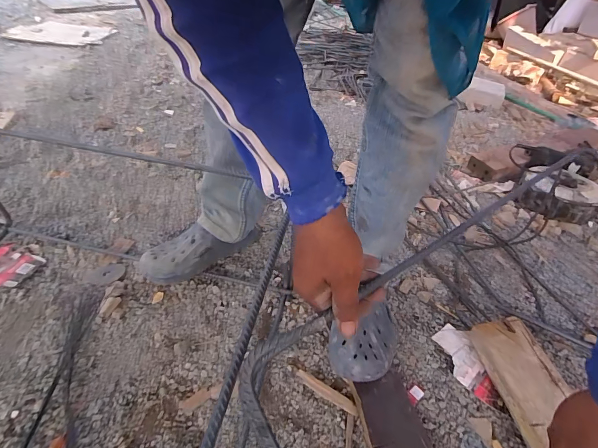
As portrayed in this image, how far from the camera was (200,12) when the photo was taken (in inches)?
8.97

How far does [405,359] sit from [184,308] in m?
0.428

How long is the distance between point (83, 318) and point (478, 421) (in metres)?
0.702

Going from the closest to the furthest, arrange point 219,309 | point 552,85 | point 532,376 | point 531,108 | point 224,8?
point 224,8 → point 532,376 → point 219,309 → point 531,108 → point 552,85

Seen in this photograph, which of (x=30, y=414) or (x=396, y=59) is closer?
(x=396, y=59)

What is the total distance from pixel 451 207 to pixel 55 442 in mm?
938

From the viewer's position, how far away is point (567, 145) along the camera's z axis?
112.9cm

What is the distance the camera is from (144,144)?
1.155 metres

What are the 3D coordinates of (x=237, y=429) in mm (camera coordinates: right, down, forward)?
(-90, 310, 516)

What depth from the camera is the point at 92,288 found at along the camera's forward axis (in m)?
0.700

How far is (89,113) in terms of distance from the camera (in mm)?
1317

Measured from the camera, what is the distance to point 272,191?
286 mm

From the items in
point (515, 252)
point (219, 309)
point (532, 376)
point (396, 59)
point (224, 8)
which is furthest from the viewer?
point (515, 252)

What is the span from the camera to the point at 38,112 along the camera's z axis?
4.242 ft

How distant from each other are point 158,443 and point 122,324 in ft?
0.746

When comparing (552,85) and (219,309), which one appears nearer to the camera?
(219,309)

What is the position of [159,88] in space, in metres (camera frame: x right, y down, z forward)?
(-0.613, -0.604, 1.551)

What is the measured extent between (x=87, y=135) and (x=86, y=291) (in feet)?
2.368

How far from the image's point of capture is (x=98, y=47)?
193.0 centimetres

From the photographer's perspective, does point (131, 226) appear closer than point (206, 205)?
No

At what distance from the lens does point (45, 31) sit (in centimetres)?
214.6

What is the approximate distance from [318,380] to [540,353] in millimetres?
378

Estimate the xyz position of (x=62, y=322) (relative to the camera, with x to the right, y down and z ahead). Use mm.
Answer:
(-424, 178, 642)
